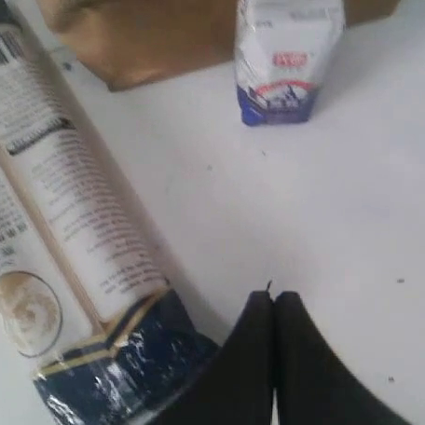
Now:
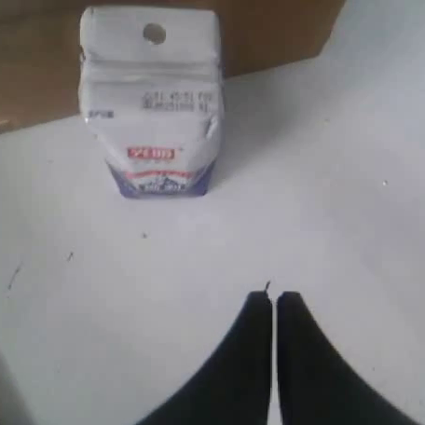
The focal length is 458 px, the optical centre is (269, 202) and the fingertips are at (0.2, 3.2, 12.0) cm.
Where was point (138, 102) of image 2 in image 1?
[287, 12]
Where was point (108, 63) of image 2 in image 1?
out of view
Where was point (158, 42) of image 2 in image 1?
out of view
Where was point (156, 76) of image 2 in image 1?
out of view
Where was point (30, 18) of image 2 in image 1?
out of view
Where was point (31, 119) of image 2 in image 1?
[177, 67]
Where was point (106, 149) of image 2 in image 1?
[250, 66]
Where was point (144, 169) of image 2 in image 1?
[278, 79]
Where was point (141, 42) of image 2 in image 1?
out of view
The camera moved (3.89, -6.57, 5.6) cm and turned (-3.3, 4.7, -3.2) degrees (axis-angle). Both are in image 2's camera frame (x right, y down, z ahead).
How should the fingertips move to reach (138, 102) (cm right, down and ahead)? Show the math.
In image 1: (287, 12)
Lens distortion: small
With the camera's turn undone = (287, 12) rotated by (3.3, -4.7, 3.2) degrees = (261, -19)
Disparity in x = 261 - 138 = 123 px
Pixels from centre = 261 - 269 = -8 px
Depth = (focal length × move right - pixels from centre × move ahead) / disparity = (458 × 3.89 - (-8) × 5.6) / 123 = (1781.62 - (-44.8)) / 123 = 1826.42 / 123 = 14.8 cm
Right of the camera = (x - centre x) × depth / focal length = (138 - 269) × 14.8 / 458 = -4.2 cm
Down from the camera = (y - centre y) × depth / focal length = (102 - 202) × 14.8 / 458 = -3.2 cm
From the fingertips = (right, down, depth) - fingertips = (-4.2, -3.2, 14.8) - (0.2, 3.2, 12.0) = (-4.4, -6.4, 2.8) cm
If I closed now, would that point be between the fingertips? no
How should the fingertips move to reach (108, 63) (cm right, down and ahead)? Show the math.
In image 1: out of view, so can't triangulate
Estimated depth ≈ 15.2 cm
Right of the camera = (x - centre x) × depth / focal length = (108 - 269) × 15.2 / 458 = -5.3 cm
Down from the camera = (y - centre y) × depth / focal length = (63 - 202) × 15.2 / 458 = -4.6 cm
From the fingertips = (right, down, depth) - fingertips = (-5.3, -4.6, 15.2) - (0.2, 3.2, 12.0) = (-5.5, -7.8, 3.2) cm
If I closed now, would that point be between the fingertips? no
